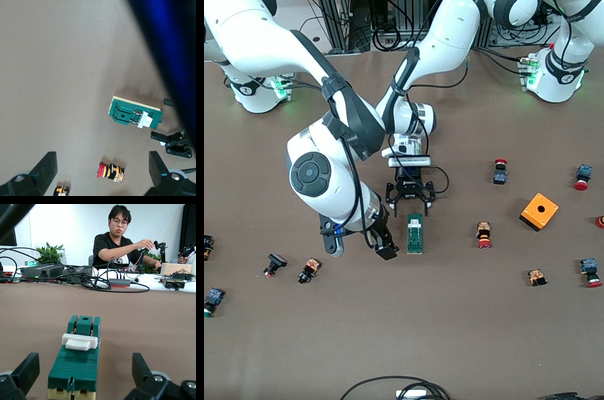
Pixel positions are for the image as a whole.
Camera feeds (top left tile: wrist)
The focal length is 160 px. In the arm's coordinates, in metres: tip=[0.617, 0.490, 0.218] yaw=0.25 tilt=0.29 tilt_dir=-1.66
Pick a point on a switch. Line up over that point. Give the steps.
Switch: at (136, 114)
Going straight down, the gripper lands at: (116, 87)
Error right in the picture ~ 0.045 m
Error up in the picture ~ -0.053 m
Picture right, in the arm's axes = (cos(yaw), sin(yaw)) = (cos(0.25), sin(0.25)) = (0.969, 0.247)
Picture up, in the arm's axes = (-sin(yaw), cos(yaw)) = (-0.247, 0.969)
Move = error right * picture right + error up * picture up = 0.045 * (0.969, 0.247) + (-0.053) * (-0.247, 0.969) = (0.057, -0.040) m
Goal = tip + move = (0.617, 0.490) + (0.057, -0.040) = (0.674, 0.450) m
Length of the move = sqrt(0.057**2 + (-0.040)**2) = 0.070 m
Already lined up (within 0.02 m)? 0.070 >= 0.02, so no
